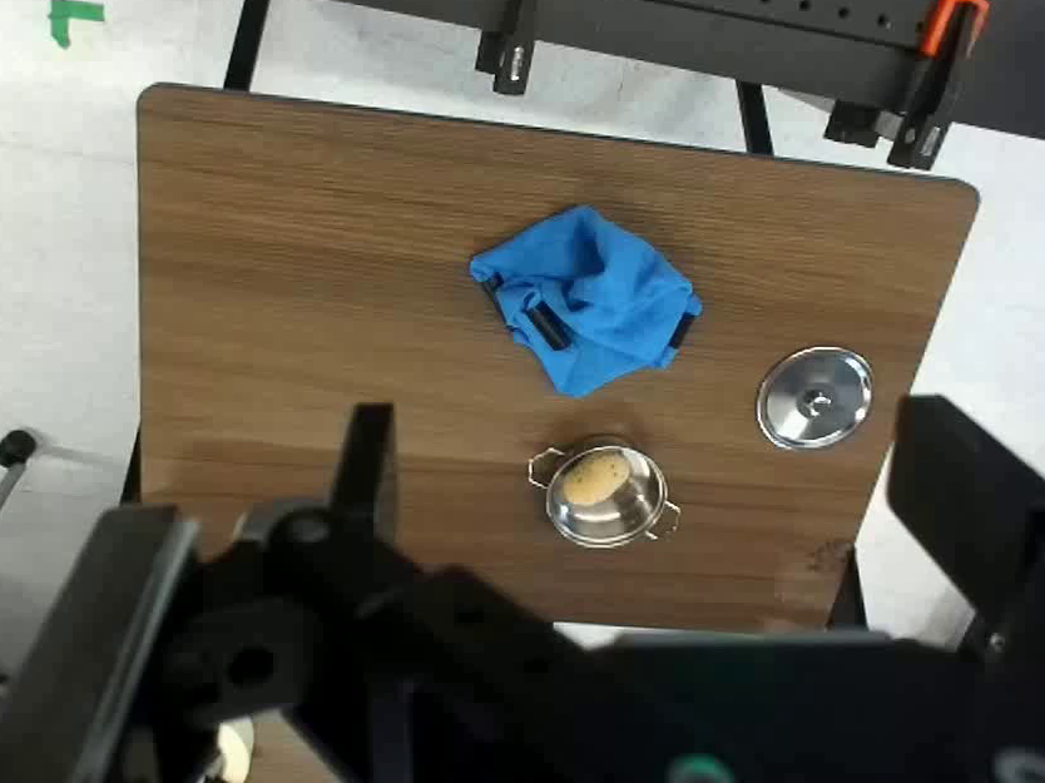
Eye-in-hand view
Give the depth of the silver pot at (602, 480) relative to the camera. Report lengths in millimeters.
765 mm.
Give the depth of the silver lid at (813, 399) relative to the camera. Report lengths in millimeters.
757 mm.
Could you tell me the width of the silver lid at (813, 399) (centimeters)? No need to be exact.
10 cm.
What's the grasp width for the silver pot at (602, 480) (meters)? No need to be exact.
0.10 m.
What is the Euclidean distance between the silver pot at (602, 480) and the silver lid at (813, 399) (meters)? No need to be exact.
0.19 m.
